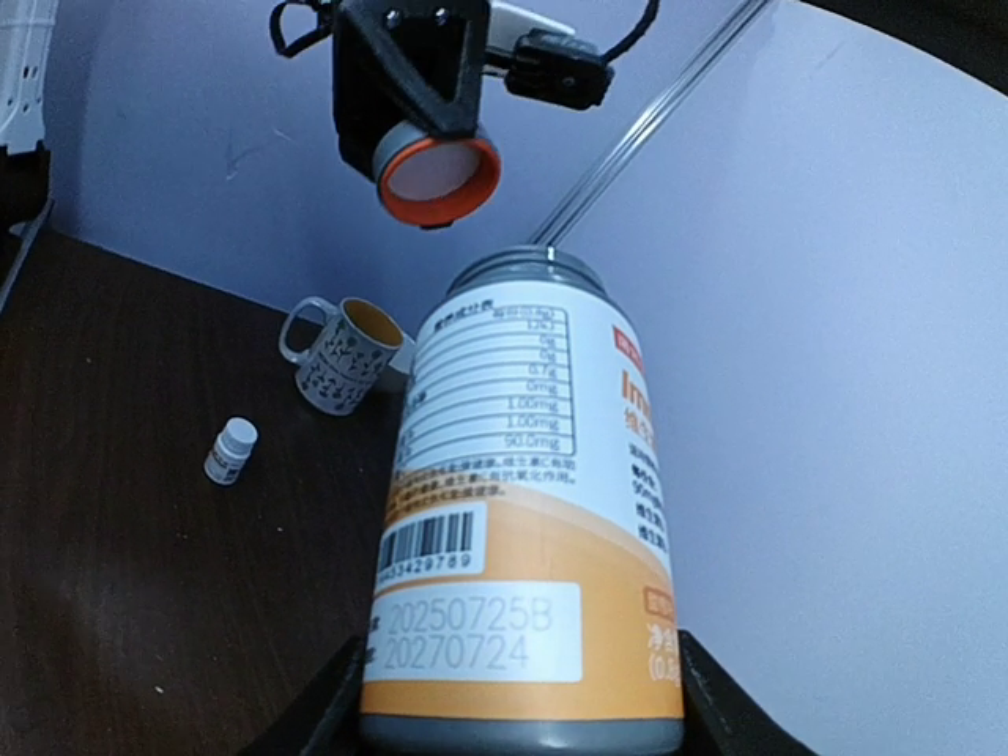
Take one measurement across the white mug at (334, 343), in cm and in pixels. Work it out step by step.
Real size ~ 13.1 cm
Opposite edges: (301, 391), (365, 301)
Apparent size = sqrt((365 - 301)**2 + (391 - 301)**2) = 110 px
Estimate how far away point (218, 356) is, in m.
0.542
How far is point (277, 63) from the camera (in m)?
0.530
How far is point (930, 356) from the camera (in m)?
0.502
